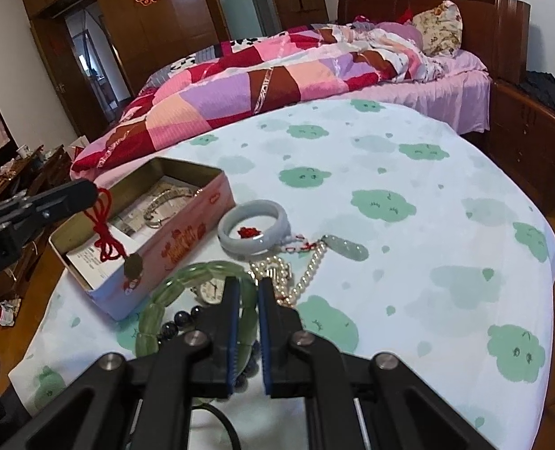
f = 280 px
What's the camera depth reading for the small round charm at (133, 266)? [m] Answer: Roughly 0.219 meters from the viewpoint.
What distance separates the watch at (210, 291) from the camera? [m] Answer: About 0.227 meters.
How far is the tin box at (181, 244) from me, looking through this camera? [m] Answer: About 0.267 meters from the camera.
The green pendant at (346, 249) closer than the bed at (297, 77)? Answer: Yes
Does the spot at pixel (407, 41) or the spot at pixel (318, 152) sit farther from the camera? Answer: The spot at pixel (407, 41) is the farther one.
